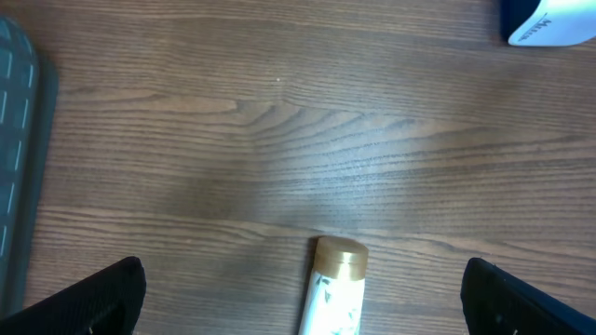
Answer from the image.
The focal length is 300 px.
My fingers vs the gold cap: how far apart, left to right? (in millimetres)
right 36 mm

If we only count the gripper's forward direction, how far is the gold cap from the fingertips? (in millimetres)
around 130 mm

